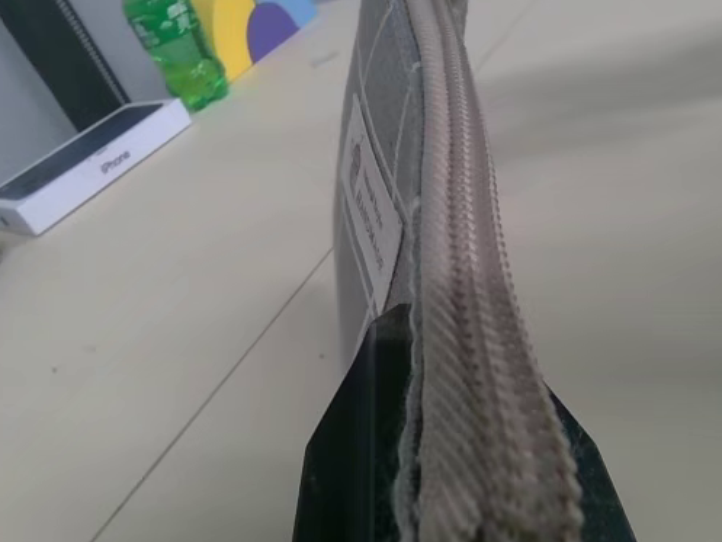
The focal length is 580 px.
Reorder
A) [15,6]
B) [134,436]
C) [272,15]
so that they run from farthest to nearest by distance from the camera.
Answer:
[15,6]
[272,15]
[134,436]

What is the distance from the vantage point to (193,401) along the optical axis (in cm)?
23.3

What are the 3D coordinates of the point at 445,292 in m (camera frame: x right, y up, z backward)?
(0.009, -0.002, -0.064)

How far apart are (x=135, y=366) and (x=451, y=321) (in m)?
0.240

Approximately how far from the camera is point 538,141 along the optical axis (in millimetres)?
292

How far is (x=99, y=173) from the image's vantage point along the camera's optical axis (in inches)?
19.86

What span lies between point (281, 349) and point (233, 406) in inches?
1.20

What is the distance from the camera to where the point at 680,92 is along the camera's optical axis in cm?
28.1

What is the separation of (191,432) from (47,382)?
113mm

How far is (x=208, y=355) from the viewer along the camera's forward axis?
25.5 cm

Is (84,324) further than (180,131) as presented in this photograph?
No

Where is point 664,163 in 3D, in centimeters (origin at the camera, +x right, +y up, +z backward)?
(12.9, 4.6, -23.9)

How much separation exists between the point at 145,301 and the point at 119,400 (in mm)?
75

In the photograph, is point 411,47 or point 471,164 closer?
point 471,164

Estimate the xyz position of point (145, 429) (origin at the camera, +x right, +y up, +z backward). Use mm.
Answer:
(-87, -64, -232)

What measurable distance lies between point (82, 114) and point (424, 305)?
38.62 inches

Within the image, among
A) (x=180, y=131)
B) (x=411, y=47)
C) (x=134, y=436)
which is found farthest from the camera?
(x=180, y=131)

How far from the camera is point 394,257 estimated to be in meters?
0.105

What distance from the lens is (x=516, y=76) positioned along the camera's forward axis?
368 millimetres

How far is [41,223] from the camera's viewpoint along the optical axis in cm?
47.3

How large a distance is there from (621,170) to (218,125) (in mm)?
389

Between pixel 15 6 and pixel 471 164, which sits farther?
pixel 15 6

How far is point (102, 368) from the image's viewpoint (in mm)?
279
